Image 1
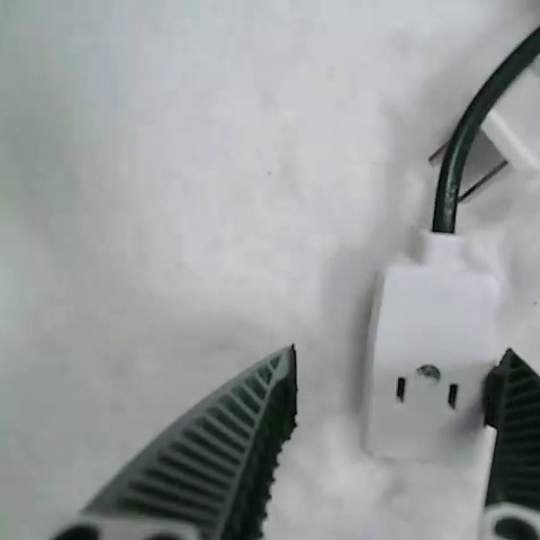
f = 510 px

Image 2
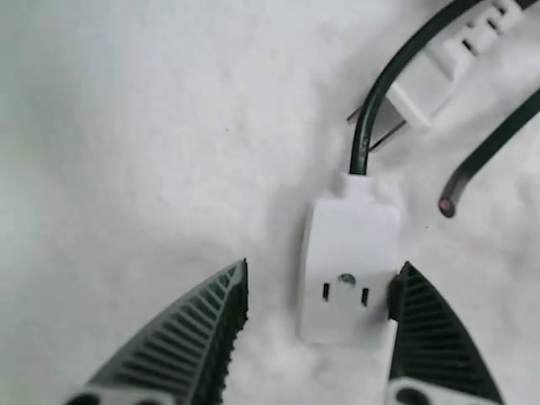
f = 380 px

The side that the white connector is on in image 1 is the right.
